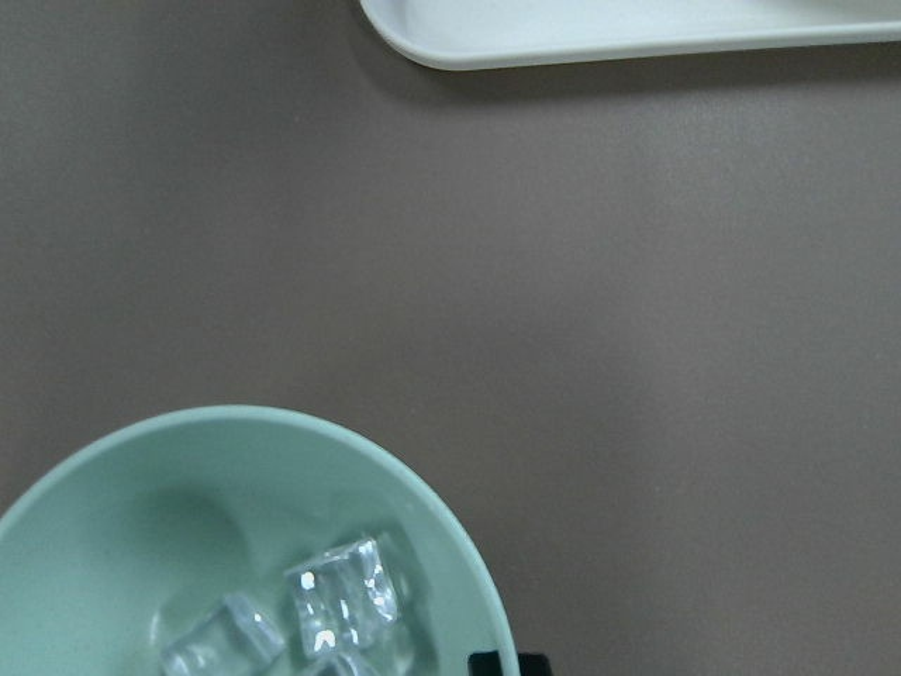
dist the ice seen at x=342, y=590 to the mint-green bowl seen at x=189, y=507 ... 2 in.
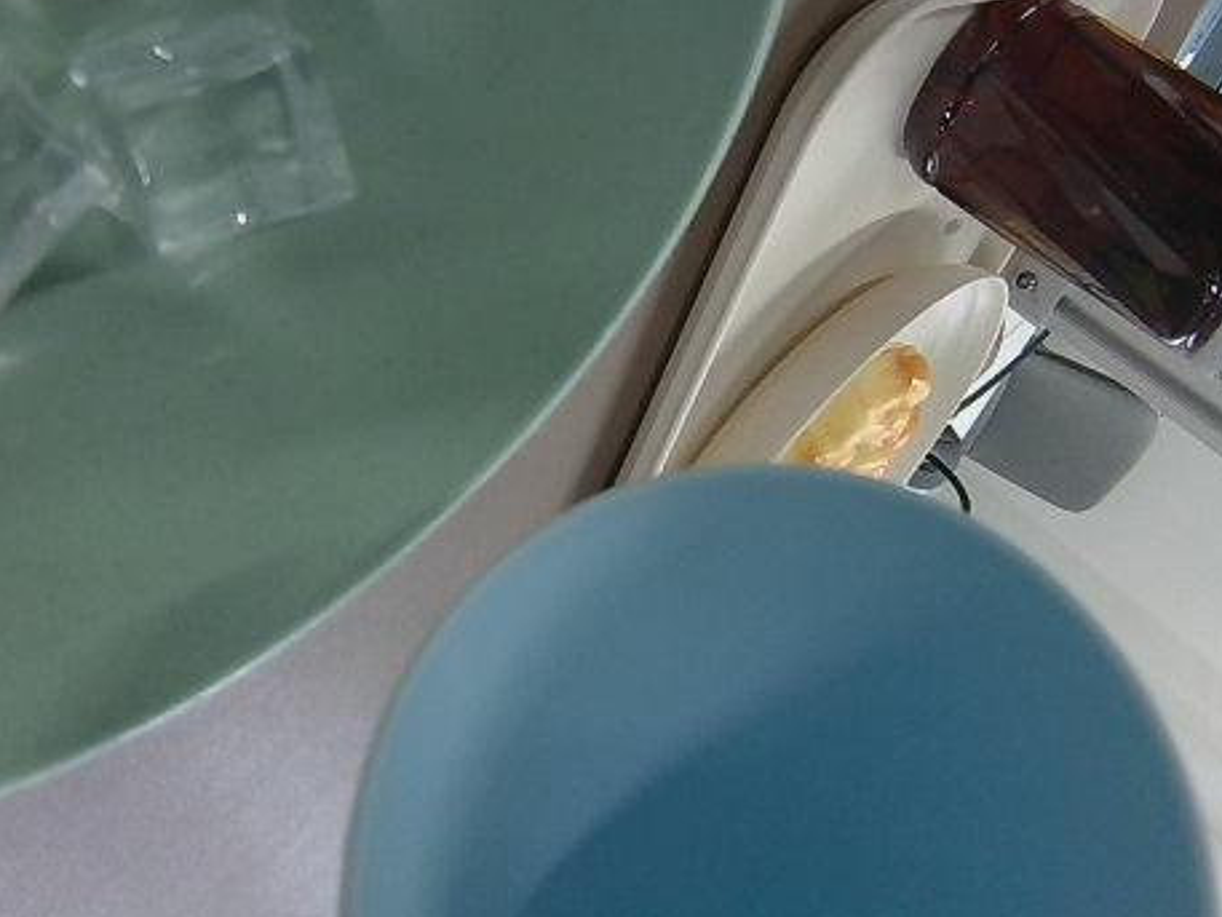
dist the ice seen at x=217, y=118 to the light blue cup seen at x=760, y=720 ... 4 in.
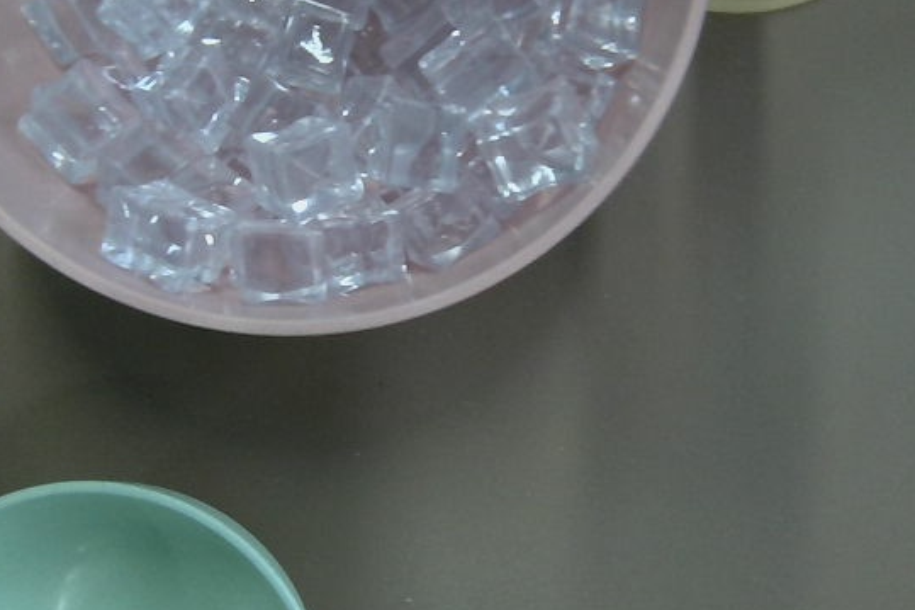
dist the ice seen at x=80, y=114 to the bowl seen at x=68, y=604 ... 7 in.
